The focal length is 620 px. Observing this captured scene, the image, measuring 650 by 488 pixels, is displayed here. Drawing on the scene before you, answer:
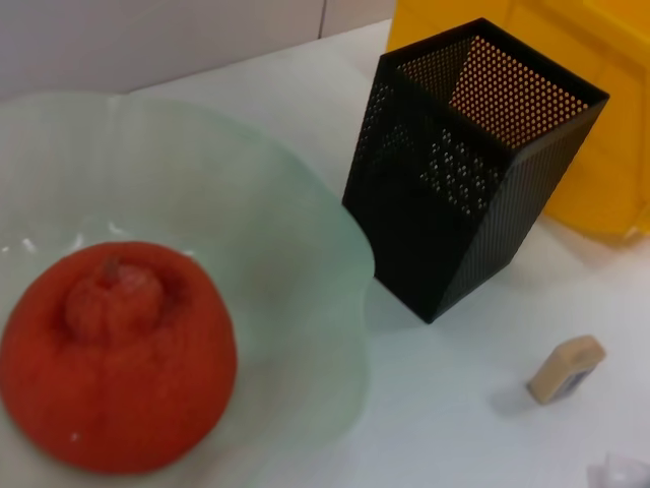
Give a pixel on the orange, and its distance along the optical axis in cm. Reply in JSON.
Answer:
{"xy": [114, 368], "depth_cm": 19.4}

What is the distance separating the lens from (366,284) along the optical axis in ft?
0.796

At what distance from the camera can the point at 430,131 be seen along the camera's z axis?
24.8 cm

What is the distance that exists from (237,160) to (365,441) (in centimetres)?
13.8

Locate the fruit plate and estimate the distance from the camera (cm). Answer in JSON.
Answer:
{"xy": [305, 234], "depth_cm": 27.1}

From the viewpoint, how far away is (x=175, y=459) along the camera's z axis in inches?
8.62

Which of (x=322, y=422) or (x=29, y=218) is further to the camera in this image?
(x=29, y=218)

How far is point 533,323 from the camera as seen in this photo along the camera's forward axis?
0.309 m

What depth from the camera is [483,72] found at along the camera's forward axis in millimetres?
296

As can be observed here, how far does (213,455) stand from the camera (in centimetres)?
23.5

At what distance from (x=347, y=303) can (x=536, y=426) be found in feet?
0.343

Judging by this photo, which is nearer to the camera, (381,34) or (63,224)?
(63,224)

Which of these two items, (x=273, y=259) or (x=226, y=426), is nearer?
(x=226, y=426)

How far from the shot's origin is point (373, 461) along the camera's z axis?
0.820 ft

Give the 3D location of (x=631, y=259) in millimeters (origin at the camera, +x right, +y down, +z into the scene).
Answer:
(176, 7, 352)

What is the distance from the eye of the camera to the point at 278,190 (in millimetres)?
281

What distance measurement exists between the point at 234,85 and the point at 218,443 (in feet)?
0.822

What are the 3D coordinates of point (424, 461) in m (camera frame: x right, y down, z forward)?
(0.043, 0.087, 0.253)

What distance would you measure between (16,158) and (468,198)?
0.198 meters
